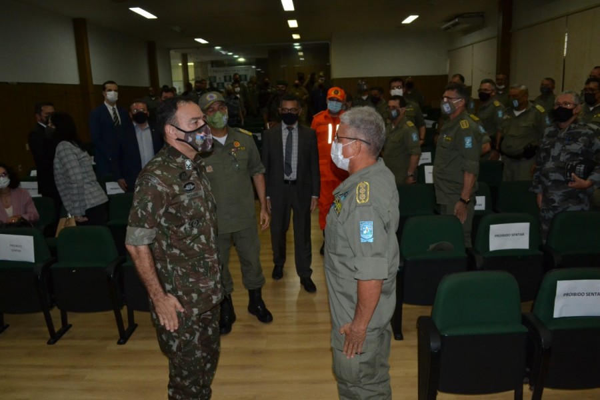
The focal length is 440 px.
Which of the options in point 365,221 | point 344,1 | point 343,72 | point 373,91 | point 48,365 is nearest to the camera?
point 365,221

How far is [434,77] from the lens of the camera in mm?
16500

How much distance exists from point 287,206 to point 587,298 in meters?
2.30

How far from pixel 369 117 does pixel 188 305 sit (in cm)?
118

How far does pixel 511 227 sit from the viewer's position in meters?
3.21

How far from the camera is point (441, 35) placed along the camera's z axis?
16188mm

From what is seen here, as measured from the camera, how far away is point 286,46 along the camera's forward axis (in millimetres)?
18125

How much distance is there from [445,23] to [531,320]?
1374 cm

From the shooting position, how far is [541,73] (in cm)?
909

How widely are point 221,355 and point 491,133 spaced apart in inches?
230

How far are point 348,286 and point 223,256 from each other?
5.38 feet

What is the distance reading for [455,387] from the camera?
223 centimetres

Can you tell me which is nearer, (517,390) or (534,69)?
(517,390)

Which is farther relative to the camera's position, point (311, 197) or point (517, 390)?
point (311, 197)

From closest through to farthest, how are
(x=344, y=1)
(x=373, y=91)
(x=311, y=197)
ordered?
(x=311, y=197) → (x=373, y=91) → (x=344, y=1)

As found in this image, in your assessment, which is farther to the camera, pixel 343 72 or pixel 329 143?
pixel 343 72

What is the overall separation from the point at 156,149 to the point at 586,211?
394 centimetres

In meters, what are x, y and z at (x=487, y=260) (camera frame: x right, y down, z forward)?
(1.33, 0.43, 3.14)

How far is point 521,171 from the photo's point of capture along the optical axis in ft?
18.6

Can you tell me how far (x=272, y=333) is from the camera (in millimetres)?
3369

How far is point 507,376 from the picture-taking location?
2232mm

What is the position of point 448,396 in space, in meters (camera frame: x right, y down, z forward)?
(0.89, 1.18, 2.65)

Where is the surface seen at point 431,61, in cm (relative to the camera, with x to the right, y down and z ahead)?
(489, -516, 1645)
